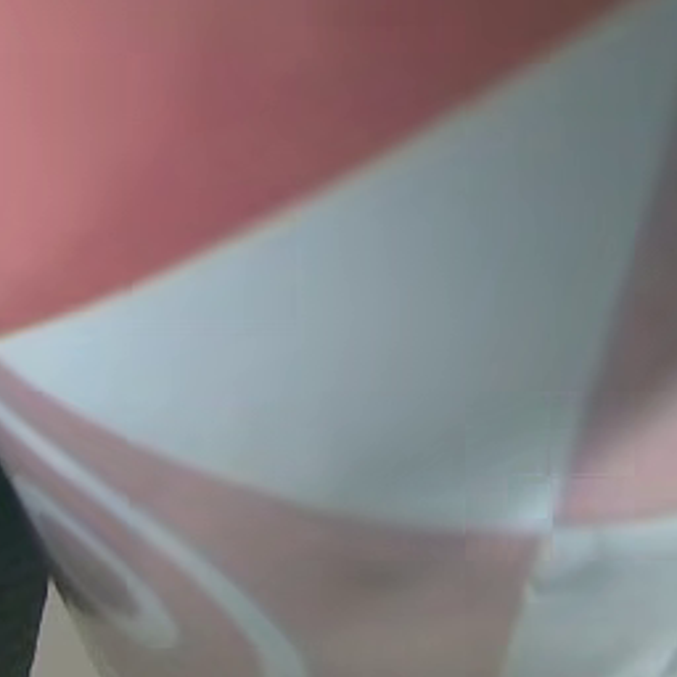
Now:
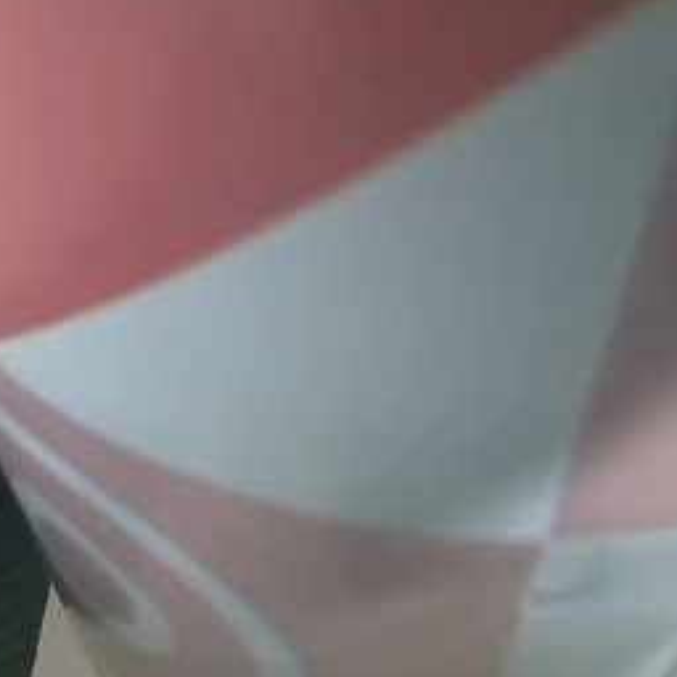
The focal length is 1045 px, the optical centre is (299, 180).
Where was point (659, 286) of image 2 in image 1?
moved
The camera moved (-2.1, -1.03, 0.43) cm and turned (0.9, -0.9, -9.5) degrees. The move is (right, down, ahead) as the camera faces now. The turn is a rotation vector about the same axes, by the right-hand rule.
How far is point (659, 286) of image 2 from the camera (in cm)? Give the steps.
In image 1: it moved, so can't triangulate
Depth by eye ≈ 4.8 cm
